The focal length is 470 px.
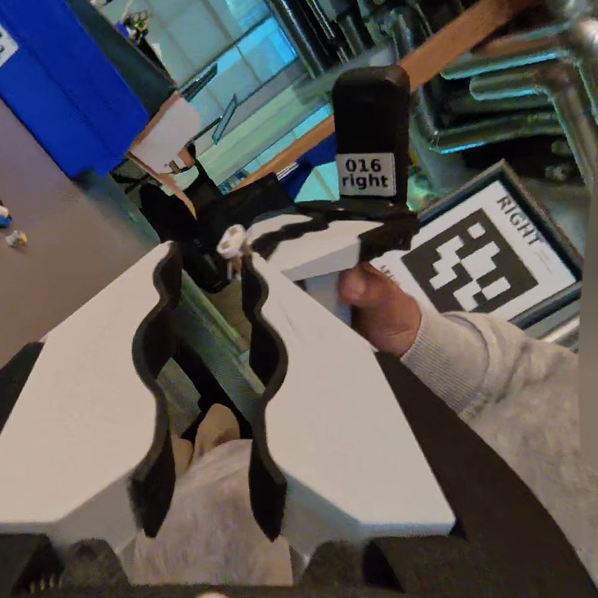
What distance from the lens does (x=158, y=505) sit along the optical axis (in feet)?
0.236

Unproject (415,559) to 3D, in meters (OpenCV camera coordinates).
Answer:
(0.014, 0.033, 0.063)

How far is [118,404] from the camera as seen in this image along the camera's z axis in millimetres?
77

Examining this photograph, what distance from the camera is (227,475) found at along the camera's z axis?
10.43 inches

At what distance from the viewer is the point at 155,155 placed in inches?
20.22

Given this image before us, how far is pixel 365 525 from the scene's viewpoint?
0.216 feet

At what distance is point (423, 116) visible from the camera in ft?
13.415

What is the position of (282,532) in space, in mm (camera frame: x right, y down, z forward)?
(-3, 38, 78)

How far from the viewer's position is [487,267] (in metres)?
0.827

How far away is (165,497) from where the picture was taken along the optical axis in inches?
2.93

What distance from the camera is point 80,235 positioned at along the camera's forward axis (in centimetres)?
37.3

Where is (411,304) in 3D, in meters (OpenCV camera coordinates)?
(0.073, 0.004, 0.341)
